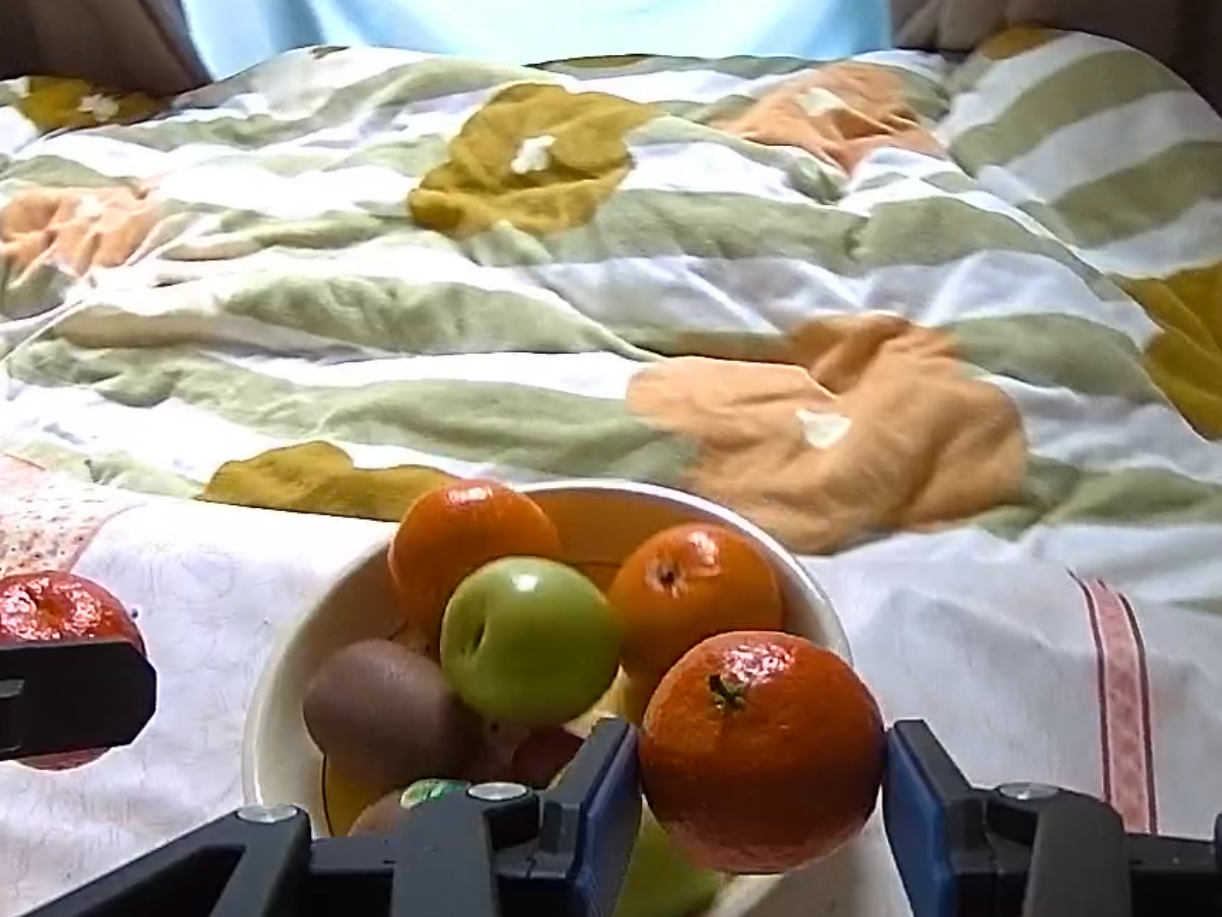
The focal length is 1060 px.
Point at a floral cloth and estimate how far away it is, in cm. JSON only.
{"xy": [17, 529], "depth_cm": 44.7}
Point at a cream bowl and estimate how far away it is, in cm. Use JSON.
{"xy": [270, 745], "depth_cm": 31.8}
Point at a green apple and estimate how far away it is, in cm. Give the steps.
Position in the image: (528, 638)
Opposite edges: (439, 631), (618, 657)
Size in pixels = √((618 - 439)² + (657 - 631)²) = 181 px
True size ≈ 5.6 cm
Depth = focal length × true size / size in pixels = 1060 × 5.6 / 181 = 32.8 cm
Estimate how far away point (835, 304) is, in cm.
82.7
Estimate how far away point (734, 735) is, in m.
0.127
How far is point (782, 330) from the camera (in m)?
0.820
